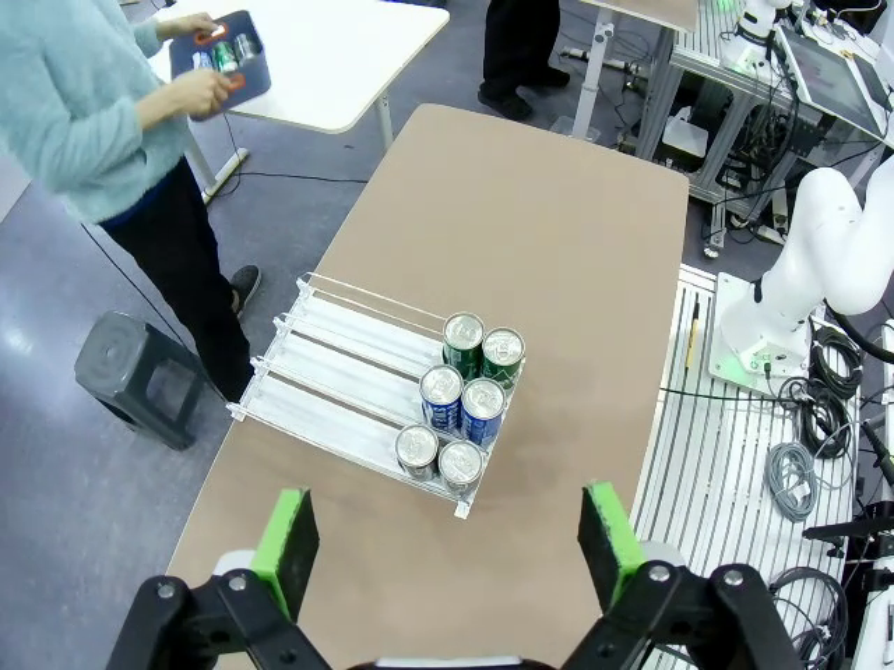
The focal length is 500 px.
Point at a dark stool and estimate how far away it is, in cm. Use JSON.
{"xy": [141, 377], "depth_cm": 131.3}
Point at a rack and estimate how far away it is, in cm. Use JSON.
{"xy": [342, 377], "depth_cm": 74.0}
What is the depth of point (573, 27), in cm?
273.3
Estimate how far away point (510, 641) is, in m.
0.584
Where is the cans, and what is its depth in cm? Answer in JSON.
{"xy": [464, 405], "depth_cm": 57.6}
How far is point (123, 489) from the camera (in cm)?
151.9
